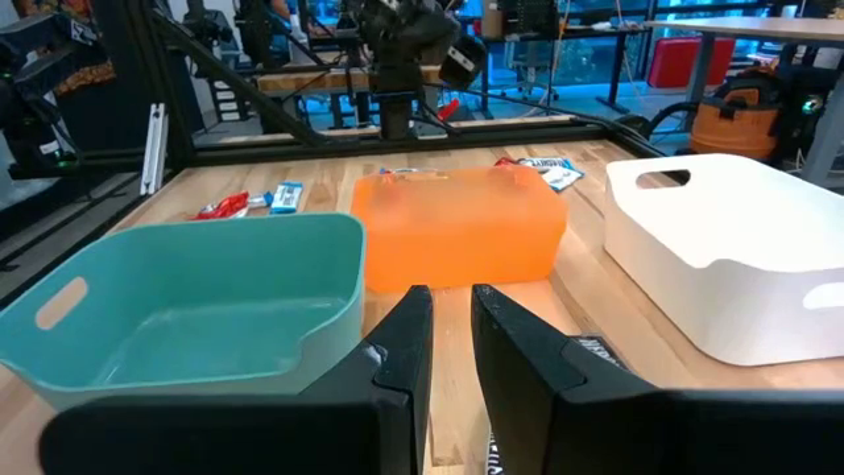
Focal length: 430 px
Camera-to-teal tray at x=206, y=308 range? Use m. Answer in JSON. Answer: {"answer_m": 0.354}
Relative to my gripper, is the teal tray on the left or the right? Answer in JSON. Answer: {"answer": "left"}
Teleop check: in the wrist view, should I jog up or down to line up with the teal tray, and how far? Use m. Answer in JSON. Positive means up. Answer: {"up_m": -0.126}
